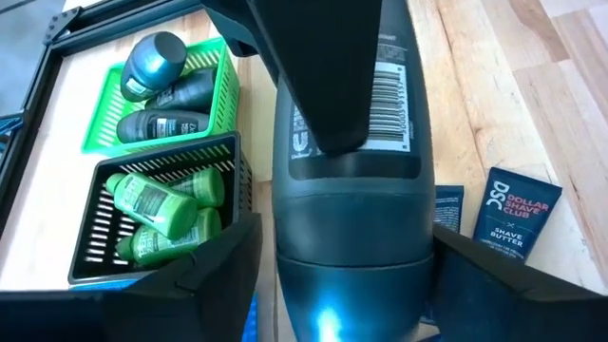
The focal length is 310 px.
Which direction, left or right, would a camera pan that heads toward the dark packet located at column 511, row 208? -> Right.
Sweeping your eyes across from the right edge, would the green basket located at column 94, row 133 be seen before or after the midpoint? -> After.
